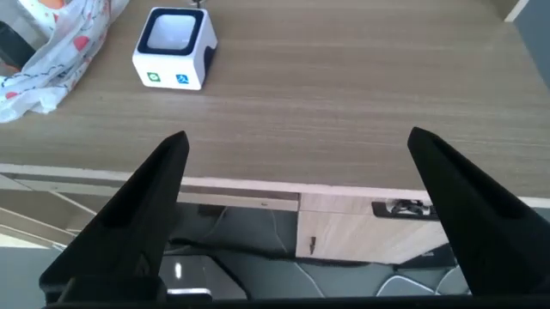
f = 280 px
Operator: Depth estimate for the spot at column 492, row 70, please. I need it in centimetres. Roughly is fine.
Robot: 46 cm or so.
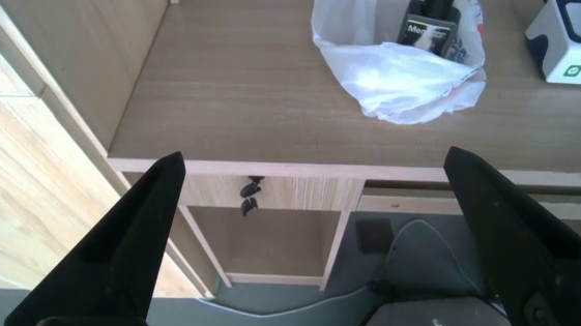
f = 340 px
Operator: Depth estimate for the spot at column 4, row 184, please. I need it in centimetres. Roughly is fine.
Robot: 42 cm or so.
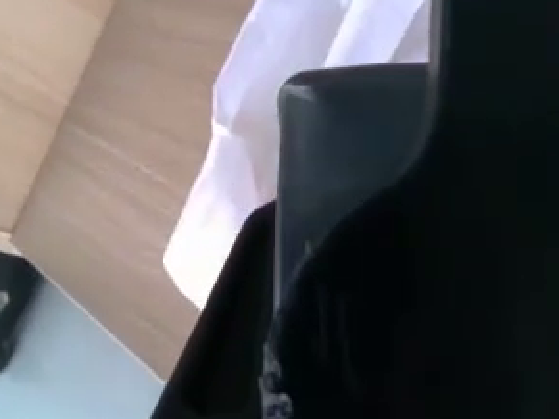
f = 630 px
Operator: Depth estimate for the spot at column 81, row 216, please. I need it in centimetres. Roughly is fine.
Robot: 57 cm or so.
